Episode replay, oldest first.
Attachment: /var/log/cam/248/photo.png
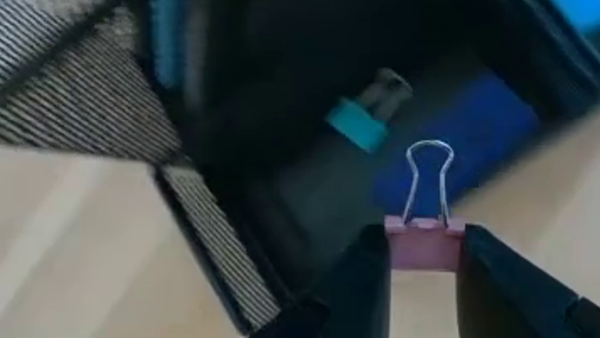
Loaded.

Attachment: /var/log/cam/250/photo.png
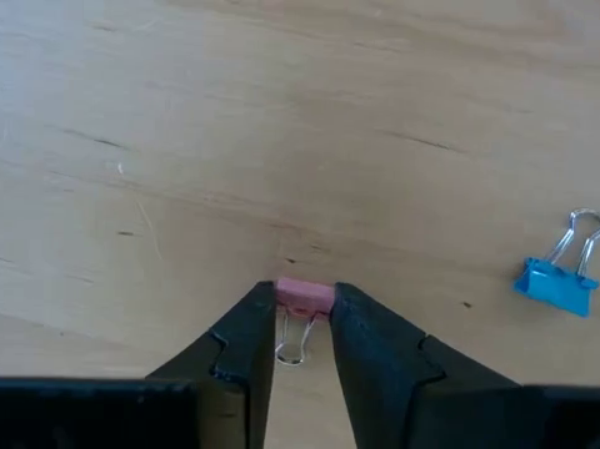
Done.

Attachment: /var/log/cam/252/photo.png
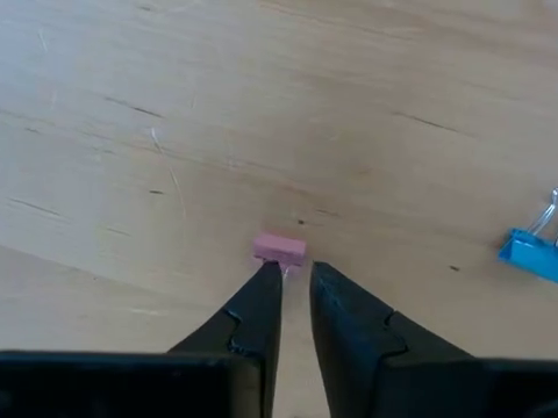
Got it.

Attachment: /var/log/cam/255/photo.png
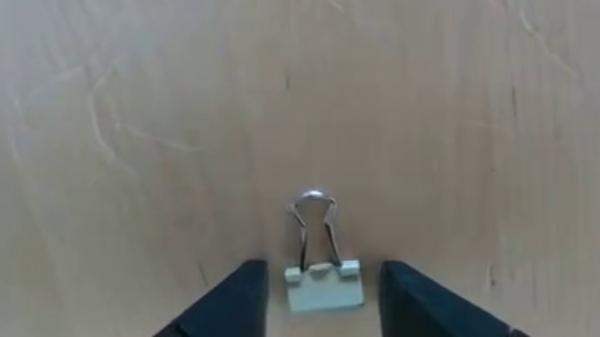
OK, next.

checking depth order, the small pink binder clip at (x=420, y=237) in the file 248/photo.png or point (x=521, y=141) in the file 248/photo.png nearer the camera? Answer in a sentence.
Checking the small pink binder clip at (x=420, y=237) in the file 248/photo.png against point (x=521, y=141) in the file 248/photo.png, the one with less depth is the small pink binder clip at (x=420, y=237) in the file 248/photo.png.
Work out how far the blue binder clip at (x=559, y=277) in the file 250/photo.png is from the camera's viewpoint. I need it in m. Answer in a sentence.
The blue binder clip at (x=559, y=277) in the file 250/photo.png lies at roughly 0.101 m from the camera.
